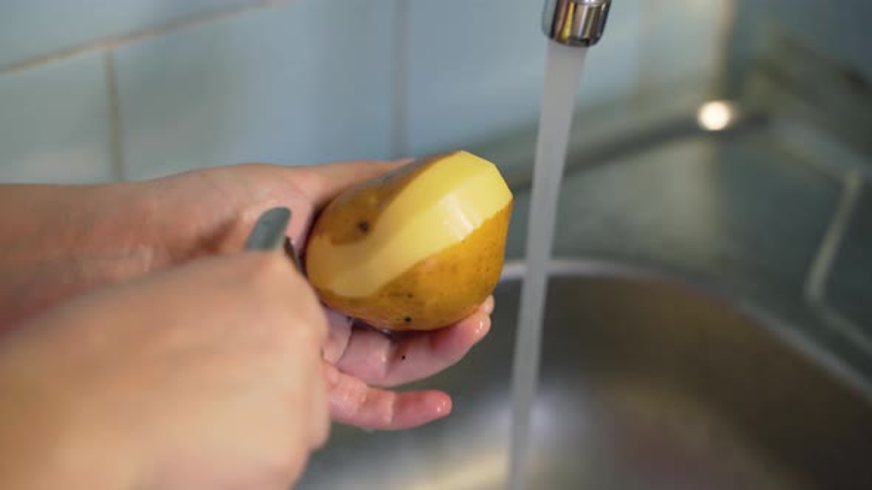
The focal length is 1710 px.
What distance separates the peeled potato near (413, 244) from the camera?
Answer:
around 25.3in
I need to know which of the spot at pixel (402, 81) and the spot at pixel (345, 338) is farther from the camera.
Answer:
the spot at pixel (402, 81)
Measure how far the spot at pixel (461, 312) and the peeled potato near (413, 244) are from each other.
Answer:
around 1.7in
